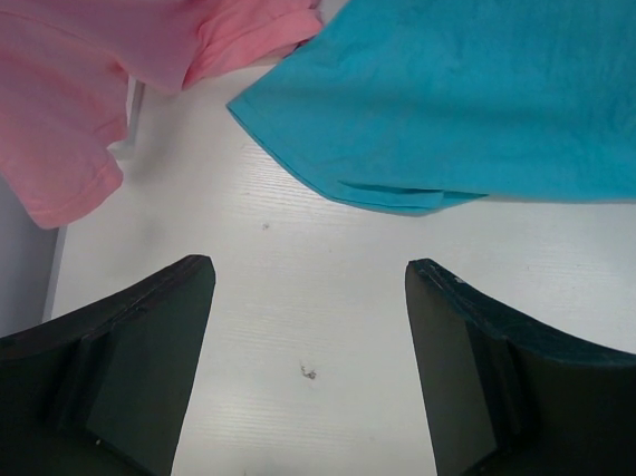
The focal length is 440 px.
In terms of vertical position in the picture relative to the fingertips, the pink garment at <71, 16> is further up.
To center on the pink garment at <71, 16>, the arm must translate left.
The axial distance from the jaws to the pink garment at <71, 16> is 21.2 centimetres.
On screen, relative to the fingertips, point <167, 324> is lower.
